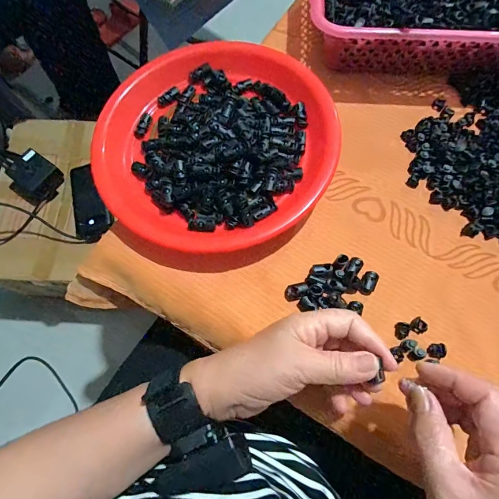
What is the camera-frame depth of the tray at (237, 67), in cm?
38.9
